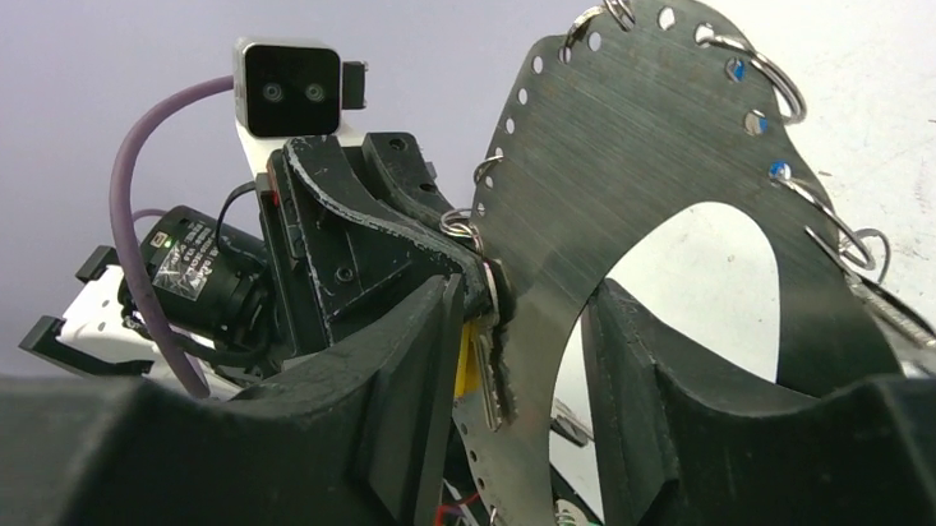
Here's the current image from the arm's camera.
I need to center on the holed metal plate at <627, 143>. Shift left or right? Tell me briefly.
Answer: Right, I think.
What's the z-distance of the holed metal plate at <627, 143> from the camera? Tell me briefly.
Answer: Approximately 4.5 inches.
